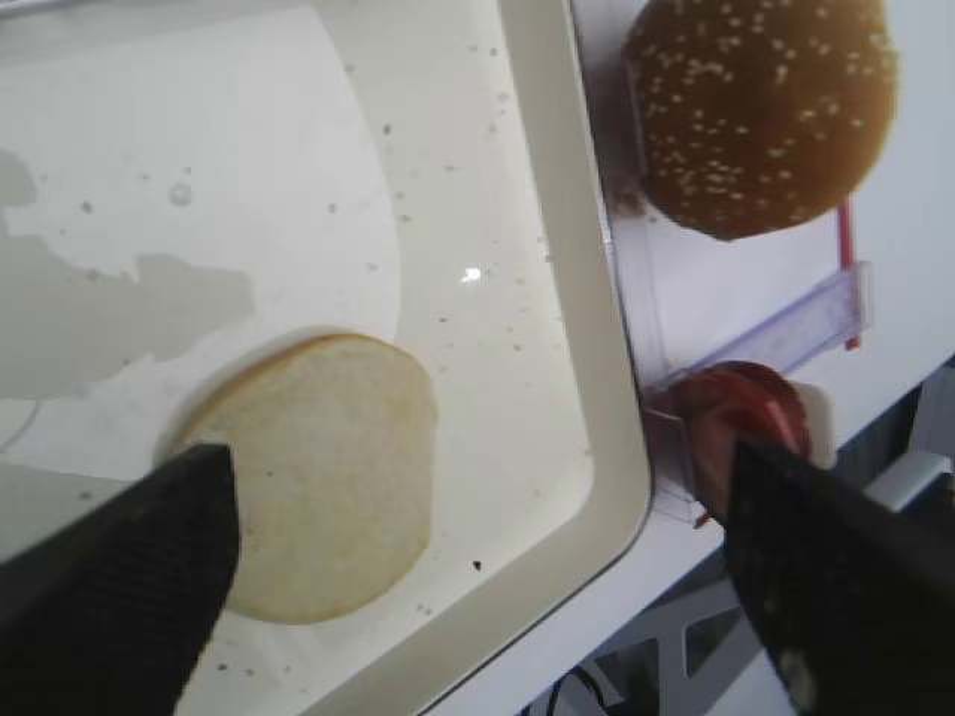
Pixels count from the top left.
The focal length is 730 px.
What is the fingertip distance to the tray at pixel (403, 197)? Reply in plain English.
13.2 cm away.
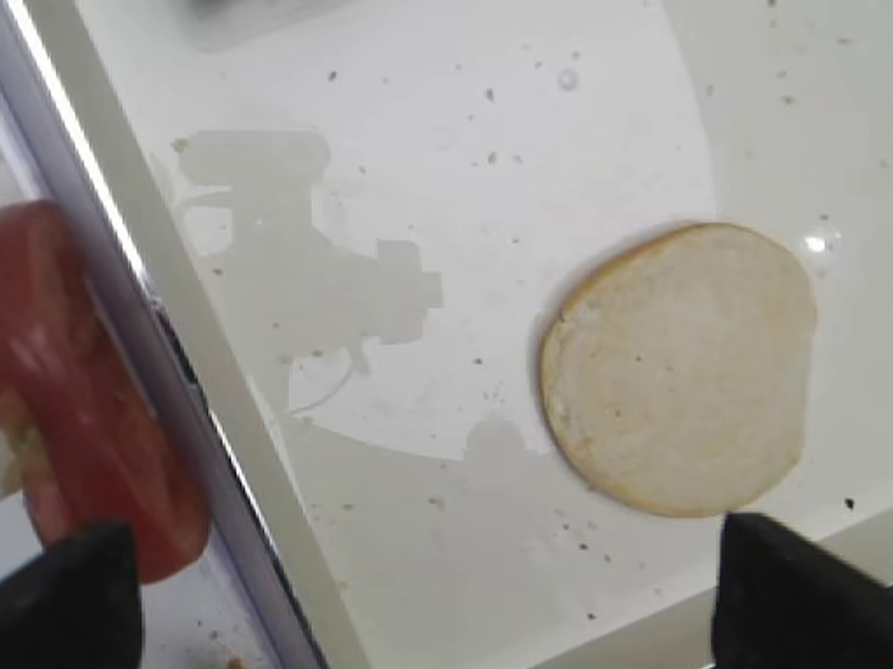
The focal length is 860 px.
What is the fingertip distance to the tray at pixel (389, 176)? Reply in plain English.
14.5 cm away.
